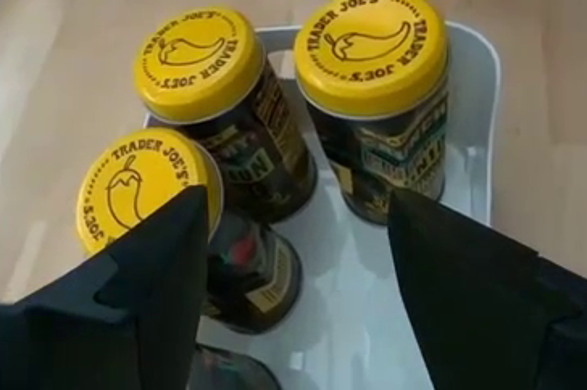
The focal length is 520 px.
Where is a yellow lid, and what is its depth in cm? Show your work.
Position in the image: (371, 42)
Edges: (296, 60), (446, 45)
Apparent size = sqrt((446 - 296)**2 + (60 - 45)**2) = 151 px
Real size ~ 4.6 cm
Distance = focal length * real size / apparent size = 520 * 4.6 / 151 = 15.8 cm
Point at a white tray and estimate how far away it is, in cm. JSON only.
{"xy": [339, 352], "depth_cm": 22.3}
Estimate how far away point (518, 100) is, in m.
0.26
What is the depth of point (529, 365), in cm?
6.1
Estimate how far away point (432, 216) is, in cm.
8.9
